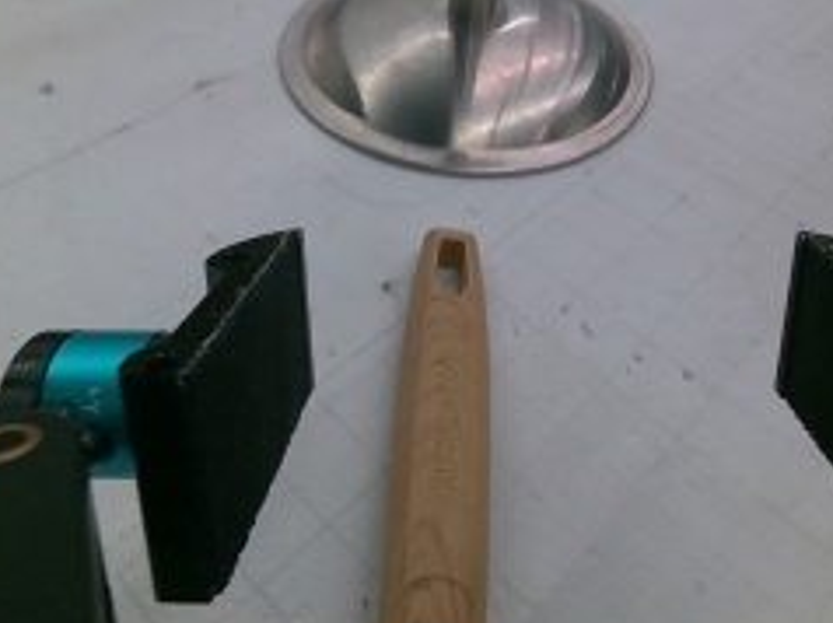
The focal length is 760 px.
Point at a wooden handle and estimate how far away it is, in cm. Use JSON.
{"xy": [432, 575], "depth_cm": 14.7}
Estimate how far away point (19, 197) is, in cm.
23.4
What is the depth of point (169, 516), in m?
0.07
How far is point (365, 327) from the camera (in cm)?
21.1
